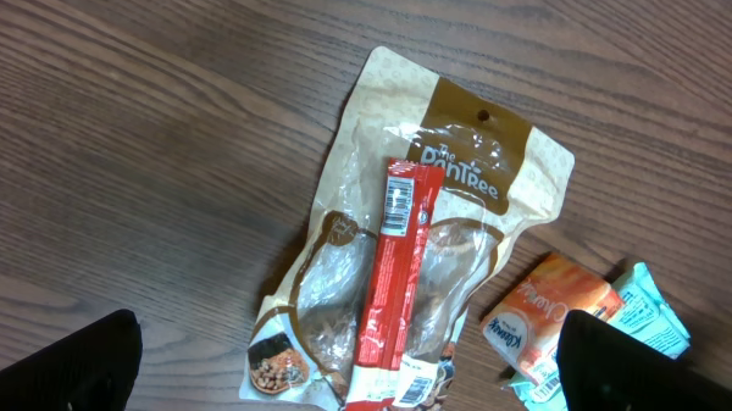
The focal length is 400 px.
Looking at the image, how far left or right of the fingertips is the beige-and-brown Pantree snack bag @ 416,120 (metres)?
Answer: Right: 0.043 metres.
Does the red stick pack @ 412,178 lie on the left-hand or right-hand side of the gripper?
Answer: Right.
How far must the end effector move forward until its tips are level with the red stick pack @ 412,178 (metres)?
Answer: Approximately 0.131 metres.
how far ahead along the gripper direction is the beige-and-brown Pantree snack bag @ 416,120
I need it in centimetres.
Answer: Approximately 15.4 centimetres.
